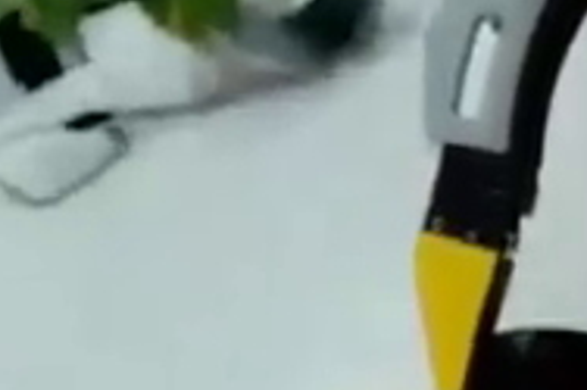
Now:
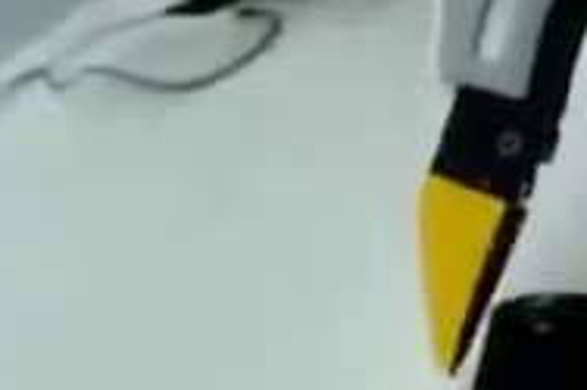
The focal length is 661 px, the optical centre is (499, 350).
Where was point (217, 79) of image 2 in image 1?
[63, 198]
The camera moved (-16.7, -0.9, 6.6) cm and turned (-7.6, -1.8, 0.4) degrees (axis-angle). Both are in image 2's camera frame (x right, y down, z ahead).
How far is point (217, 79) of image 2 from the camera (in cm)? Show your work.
In image 1: (63, 198)
Lens distortion: too large to triangulate
Estimated depth ≈ 39.7 cm
